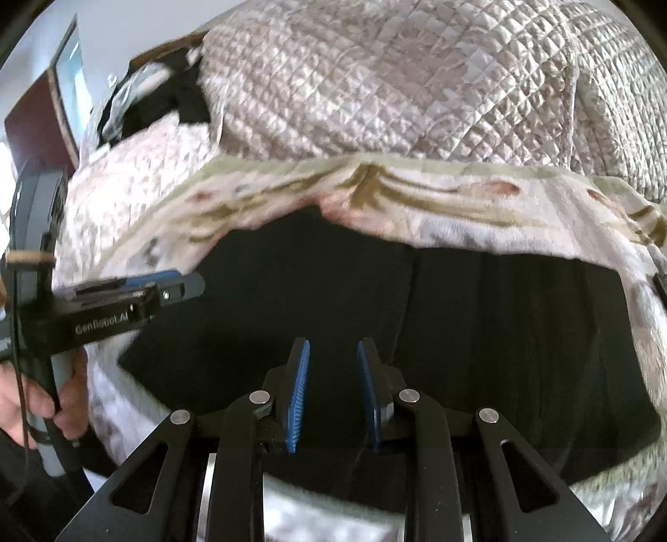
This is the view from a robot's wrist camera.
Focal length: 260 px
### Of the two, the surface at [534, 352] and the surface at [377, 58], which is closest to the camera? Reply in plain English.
Of the surface at [534, 352] and the surface at [377, 58], the one in front from the camera's view is the surface at [534, 352].

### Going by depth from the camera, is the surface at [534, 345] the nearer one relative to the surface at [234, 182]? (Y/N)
Y

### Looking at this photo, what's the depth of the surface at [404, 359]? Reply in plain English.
By my estimate, the surface at [404, 359] is 13.9 centimeters from the camera.

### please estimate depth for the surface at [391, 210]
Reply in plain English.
The camera depth at the surface at [391, 210] is 29.5 centimeters.

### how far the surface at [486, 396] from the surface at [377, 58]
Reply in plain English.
The segment joining the surface at [486, 396] and the surface at [377, 58] has a length of 54.1 centimeters.

